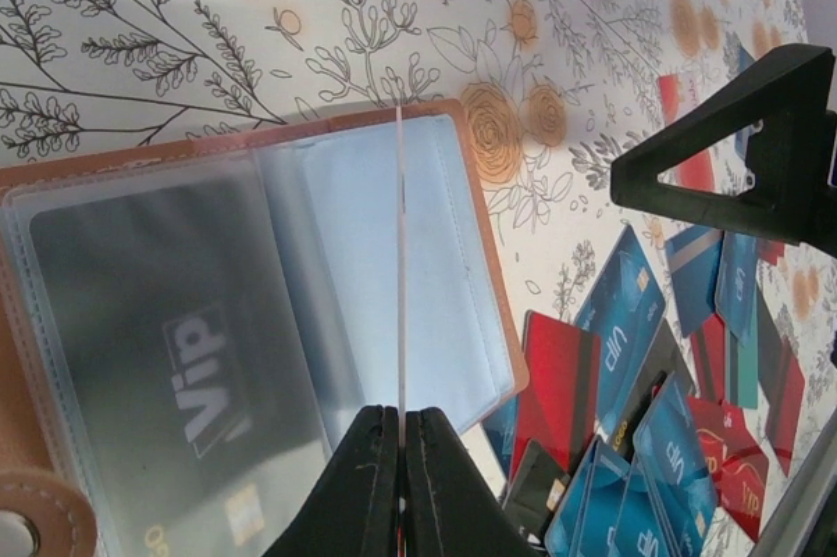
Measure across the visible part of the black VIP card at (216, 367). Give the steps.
True size ≈ 5.1 cm
Edge pixels: (77, 402), (301, 346)
Size in pixels = sqrt((301 - 77)^2 + (402 - 346)^2) = 231 px
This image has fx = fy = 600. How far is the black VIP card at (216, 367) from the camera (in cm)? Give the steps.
Distance = focal length * true size / size in pixels = 600 * 5.1 / 231 = 13.2 cm
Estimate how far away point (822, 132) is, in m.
0.19
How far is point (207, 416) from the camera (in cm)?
12.9
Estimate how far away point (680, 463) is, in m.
0.29
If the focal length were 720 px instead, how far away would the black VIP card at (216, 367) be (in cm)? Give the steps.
Distance = focal length * true size / size in pixels = 720 * 5.1 / 231 = 15.9 cm
